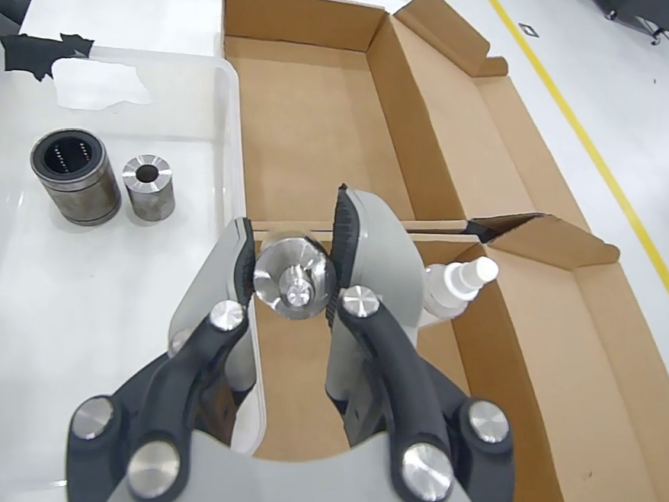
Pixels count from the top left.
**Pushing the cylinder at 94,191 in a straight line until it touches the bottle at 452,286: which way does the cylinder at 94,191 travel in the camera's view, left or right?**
right

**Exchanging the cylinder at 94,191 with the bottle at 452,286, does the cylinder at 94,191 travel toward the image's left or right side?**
right

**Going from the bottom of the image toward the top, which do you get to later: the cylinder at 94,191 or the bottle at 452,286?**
the cylinder

